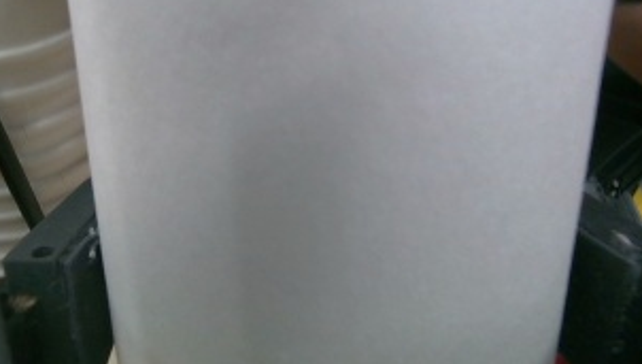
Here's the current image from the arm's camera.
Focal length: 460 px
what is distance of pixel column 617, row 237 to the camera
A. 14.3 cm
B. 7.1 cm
B

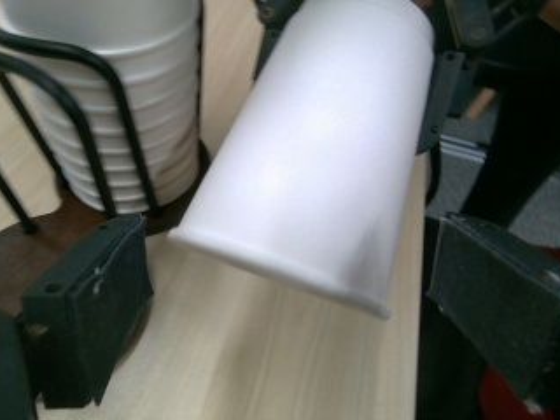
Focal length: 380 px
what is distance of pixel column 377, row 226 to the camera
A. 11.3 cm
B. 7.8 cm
A

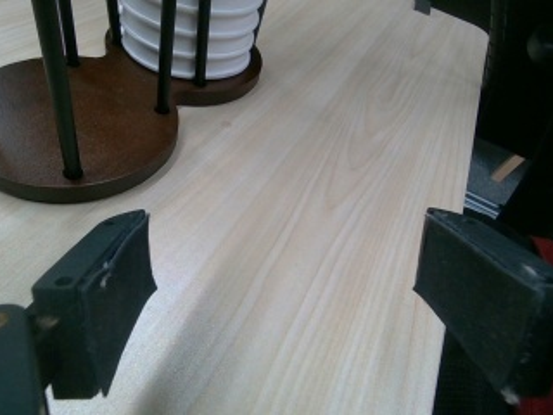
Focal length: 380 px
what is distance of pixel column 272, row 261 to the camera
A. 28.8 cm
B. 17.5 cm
B

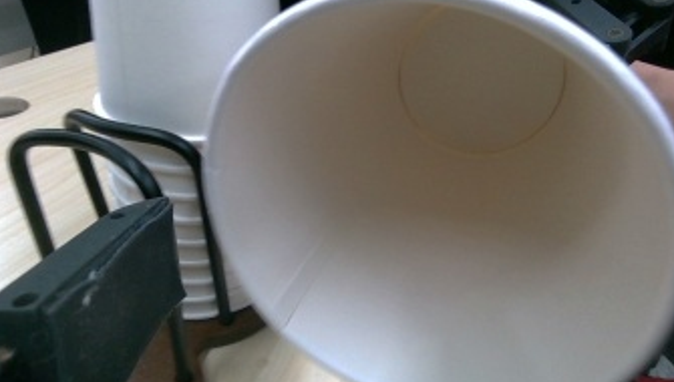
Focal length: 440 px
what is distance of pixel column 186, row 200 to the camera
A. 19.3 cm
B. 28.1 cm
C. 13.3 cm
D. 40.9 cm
A

